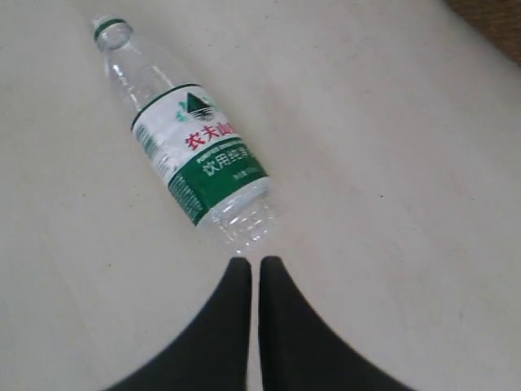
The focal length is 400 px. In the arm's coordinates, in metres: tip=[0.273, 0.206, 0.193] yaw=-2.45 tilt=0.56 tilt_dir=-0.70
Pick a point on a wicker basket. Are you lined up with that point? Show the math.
Wicker basket: pixel (488, 17)
Going straight down, the gripper lands at: (279, 268)
Error right in the picture ≈ 0.162 m
Error up in the picture ≈ 0.198 m
Picture right, in the arm's axes = (cos(yaw), sin(yaw)) = (cos(-2.45), sin(-2.45)) = (-0.770, -0.638)
Picture up, in the arm's axes = (-sin(yaw), cos(yaw)) = (0.638, -0.770)
Move = error right * picture right + error up * picture up = 0.162 * (-0.770, -0.638) + 0.198 * (0.638, -0.770) = (0.002, -0.256) m
New position = tip + move = (0.273, 0.206) + (0.002, -0.256) = (0.275, -0.050) m
Distance to move = sqrt(0.002^2 + (-0.256)^2) = 0.256 m
Lined up (within 0.02 m)? 0.256 >= 0.02, so no
